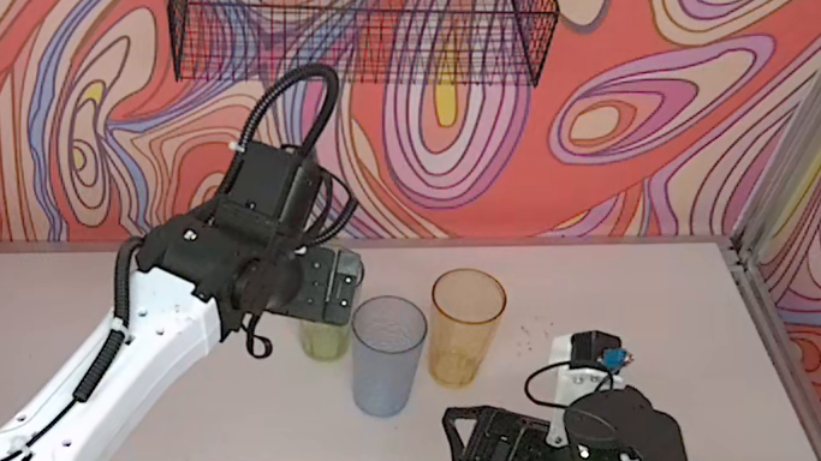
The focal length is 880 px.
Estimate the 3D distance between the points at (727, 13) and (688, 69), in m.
0.07
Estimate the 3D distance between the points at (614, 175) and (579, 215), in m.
0.08
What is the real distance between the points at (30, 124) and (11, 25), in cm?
13.7
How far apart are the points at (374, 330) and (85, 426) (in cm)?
55.6
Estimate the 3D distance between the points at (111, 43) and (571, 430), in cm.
73.1
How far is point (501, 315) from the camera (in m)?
0.98
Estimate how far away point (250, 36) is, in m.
1.03
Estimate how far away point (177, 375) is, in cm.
58.6
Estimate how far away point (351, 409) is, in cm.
106.2
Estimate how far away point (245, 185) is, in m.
0.65
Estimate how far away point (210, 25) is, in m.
1.03
